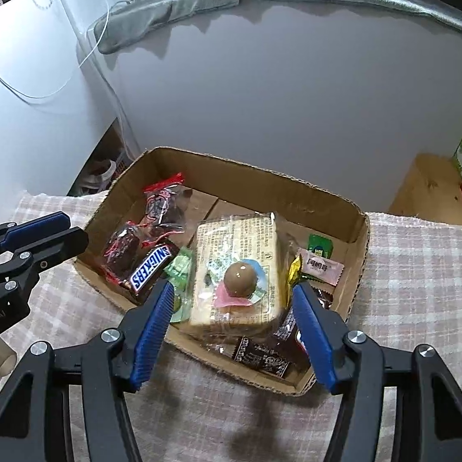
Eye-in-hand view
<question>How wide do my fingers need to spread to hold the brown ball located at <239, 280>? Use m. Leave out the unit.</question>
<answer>0.03</answer>
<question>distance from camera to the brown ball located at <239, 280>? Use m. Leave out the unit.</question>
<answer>0.19</answer>
